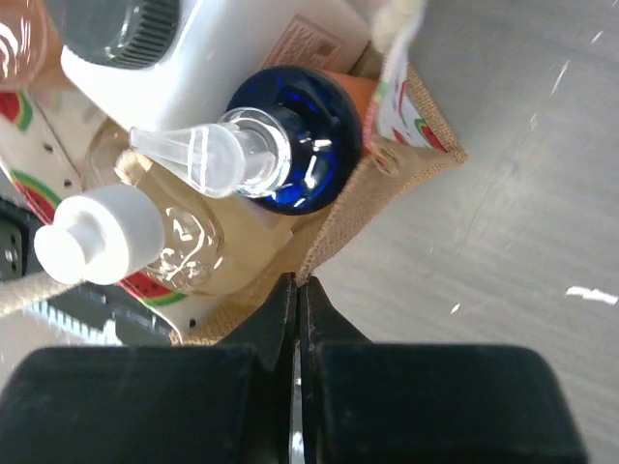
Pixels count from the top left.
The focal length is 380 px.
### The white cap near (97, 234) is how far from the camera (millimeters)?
Maybe 110 millimeters.

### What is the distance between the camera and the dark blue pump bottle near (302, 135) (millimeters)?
Depth: 133 millimeters.

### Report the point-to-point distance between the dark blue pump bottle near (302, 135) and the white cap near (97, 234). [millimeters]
Looks like 73 millimeters.

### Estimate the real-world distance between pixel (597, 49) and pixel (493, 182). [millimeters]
~89 millimeters

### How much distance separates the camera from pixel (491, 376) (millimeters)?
Close to 32 millimeters.

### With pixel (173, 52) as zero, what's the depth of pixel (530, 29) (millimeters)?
Close to 102 millimeters.

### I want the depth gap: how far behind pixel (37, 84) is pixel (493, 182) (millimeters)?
Around 77 millimeters, I think.

